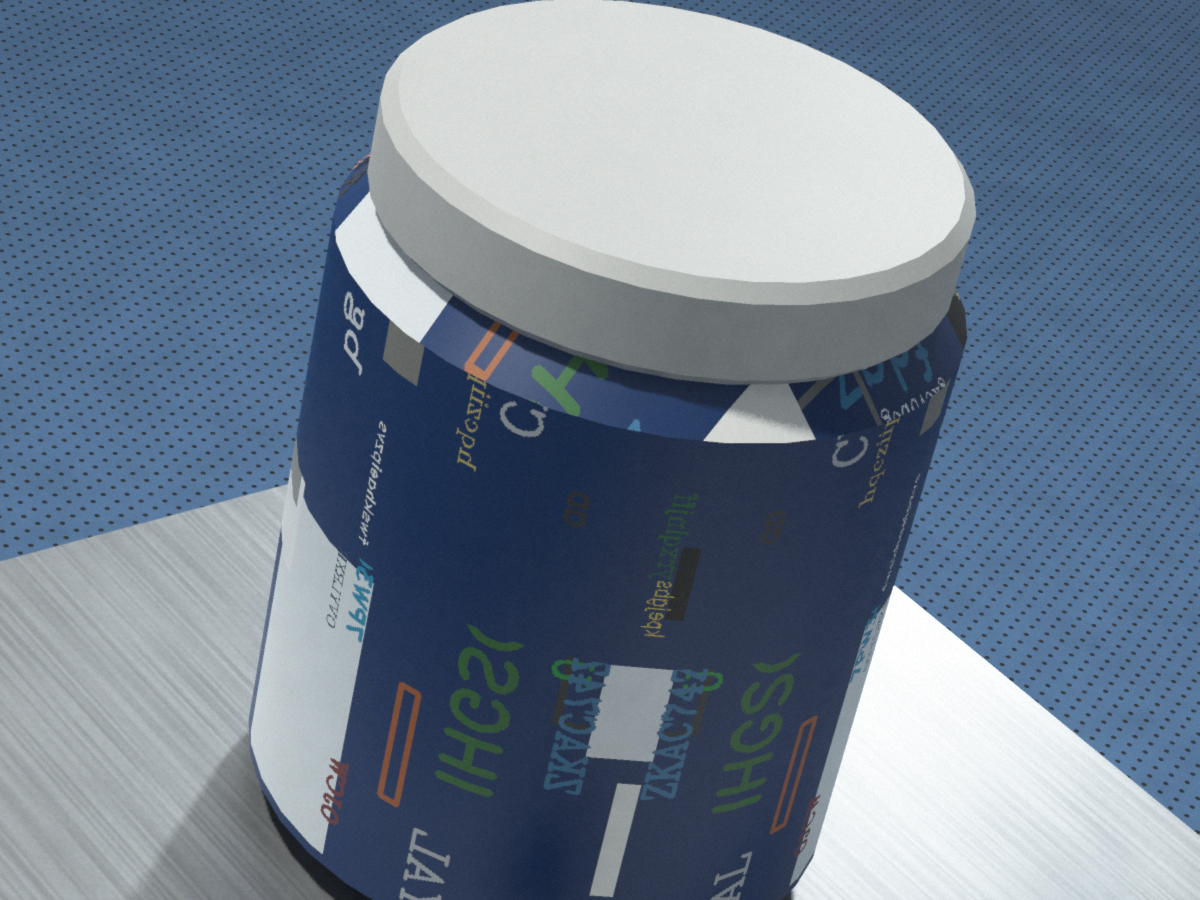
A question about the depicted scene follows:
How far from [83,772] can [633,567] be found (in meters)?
0.103

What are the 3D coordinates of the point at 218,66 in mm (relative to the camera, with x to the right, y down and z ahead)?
(-416, -419, 3473)

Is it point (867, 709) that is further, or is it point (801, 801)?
point (867, 709)

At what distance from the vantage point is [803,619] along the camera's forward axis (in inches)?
16.39

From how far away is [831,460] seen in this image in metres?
0.401

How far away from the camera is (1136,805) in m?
0.502

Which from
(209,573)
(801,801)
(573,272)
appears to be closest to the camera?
(573,272)

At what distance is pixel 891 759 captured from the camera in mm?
500

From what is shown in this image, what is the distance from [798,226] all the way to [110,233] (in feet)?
9.133

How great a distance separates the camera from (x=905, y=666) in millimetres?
522

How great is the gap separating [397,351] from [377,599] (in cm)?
3.6

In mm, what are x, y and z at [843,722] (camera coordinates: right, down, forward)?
(34, 38, 443)

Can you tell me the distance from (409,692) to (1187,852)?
5.55 inches

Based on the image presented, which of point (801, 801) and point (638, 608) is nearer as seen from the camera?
point (638, 608)

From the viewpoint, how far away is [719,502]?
39.8 cm

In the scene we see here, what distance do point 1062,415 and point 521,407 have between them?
111.77 inches

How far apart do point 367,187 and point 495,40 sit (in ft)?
0.089

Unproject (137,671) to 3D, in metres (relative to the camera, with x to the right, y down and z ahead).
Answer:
(-0.070, 0.034, 0.482)

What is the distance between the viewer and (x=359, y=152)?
11.058 ft

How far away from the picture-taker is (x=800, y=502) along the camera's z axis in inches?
15.85

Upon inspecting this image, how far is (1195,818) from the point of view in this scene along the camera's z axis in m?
2.672

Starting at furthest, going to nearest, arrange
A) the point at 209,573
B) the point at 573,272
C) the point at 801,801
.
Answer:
the point at 209,573 → the point at 801,801 → the point at 573,272
